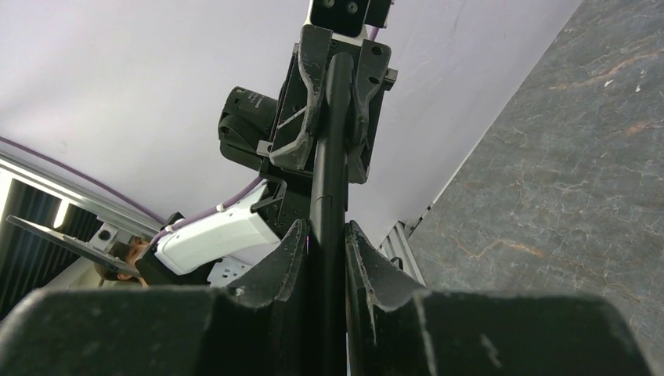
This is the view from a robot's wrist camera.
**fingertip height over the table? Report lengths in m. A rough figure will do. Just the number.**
0.29

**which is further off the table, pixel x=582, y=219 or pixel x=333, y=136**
pixel x=333, y=136

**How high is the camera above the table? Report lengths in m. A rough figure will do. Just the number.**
0.33

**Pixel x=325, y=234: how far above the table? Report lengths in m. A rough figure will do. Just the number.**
0.30

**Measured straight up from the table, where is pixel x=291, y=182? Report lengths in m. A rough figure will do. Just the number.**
0.30

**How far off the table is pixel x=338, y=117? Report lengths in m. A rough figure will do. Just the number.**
0.31

